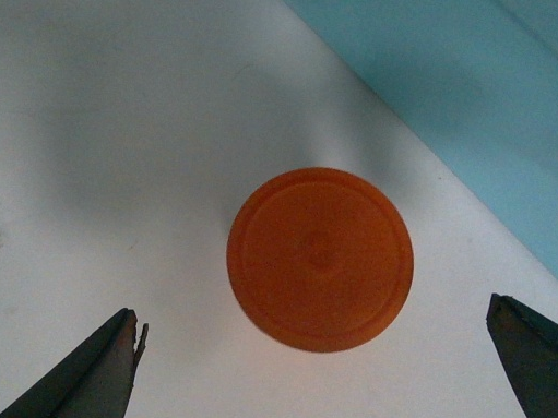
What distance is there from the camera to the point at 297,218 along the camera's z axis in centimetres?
11.2

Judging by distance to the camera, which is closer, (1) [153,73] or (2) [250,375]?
(2) [250,375]

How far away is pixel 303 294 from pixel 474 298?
115 mm

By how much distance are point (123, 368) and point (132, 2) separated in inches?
7.69

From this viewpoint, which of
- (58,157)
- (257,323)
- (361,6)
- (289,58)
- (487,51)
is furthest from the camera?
(289,58)

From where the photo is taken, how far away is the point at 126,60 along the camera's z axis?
0.689ft

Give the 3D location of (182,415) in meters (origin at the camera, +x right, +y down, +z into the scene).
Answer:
(-0.039, 0.083, 0.171)

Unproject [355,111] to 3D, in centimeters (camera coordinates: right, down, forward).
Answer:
(3.6, -4.6, 21.0)

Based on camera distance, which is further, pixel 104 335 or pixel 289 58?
pixel 289 58

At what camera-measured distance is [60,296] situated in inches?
7.05

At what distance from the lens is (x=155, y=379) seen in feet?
0.570

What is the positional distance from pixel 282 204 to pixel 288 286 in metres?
0.021

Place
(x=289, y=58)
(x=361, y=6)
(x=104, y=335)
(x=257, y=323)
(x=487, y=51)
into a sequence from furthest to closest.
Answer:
(x=289, y=58) → (x=361, y=6) → (x=487, y=51) → (x=257, y=323) → (x=104, y=335)

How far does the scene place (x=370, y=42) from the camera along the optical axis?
18.3cm

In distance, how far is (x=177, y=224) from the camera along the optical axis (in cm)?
19.0

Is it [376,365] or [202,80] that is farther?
[202,80]

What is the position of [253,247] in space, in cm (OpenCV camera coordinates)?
(-0.6, 1.0, 11.0)

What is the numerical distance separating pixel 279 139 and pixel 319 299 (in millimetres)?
111

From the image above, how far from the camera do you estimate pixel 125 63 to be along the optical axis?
20.9 cm

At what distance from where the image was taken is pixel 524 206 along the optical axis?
176 mm

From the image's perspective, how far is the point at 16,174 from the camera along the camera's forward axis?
191 millimetres

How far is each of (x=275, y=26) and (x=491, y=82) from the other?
0.379 ft

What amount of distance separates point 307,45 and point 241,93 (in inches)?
1.68
